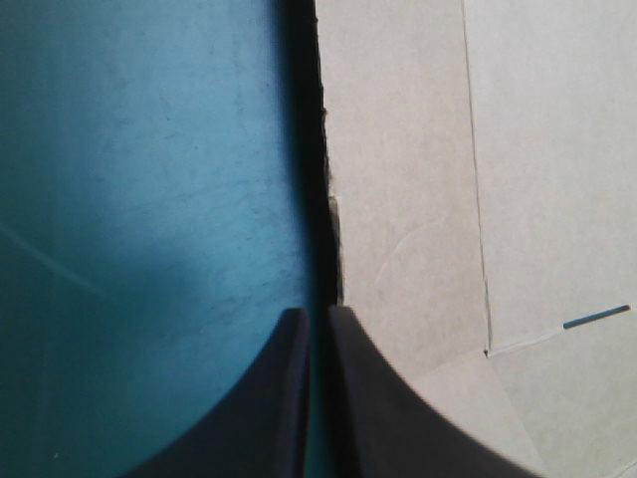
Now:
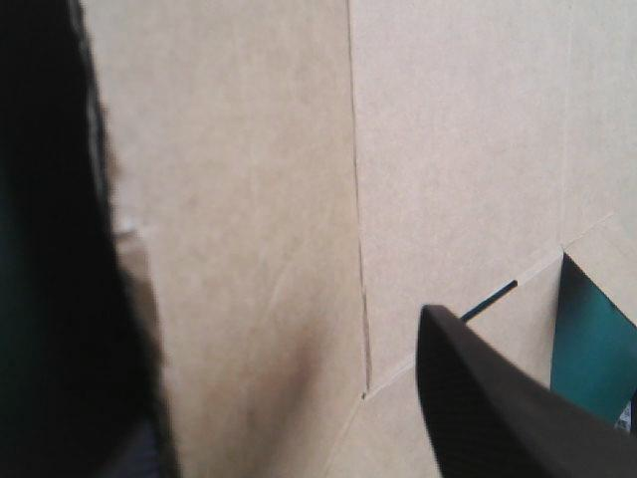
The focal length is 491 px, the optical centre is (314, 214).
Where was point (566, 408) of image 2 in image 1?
on the gripper
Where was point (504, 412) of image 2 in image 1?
on the gripper
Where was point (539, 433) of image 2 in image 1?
on the gripper
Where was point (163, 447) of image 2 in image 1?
on the gripper
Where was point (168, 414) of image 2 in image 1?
on the gripper
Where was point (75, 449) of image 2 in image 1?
on the gripper
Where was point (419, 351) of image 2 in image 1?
on the gripper
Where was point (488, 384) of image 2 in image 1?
on the gripper
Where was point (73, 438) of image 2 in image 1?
on the gripper
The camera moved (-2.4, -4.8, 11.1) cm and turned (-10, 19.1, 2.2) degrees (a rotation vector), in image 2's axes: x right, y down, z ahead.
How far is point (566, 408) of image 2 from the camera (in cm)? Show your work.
Match in image 1: it moves with the camera, so can't triangulate
Depth ≈ 7.5 cm
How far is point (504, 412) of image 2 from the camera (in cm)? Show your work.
Match in image 1: it moves with the camera, so can't triangulate
Depth ≈ 7.3 cm
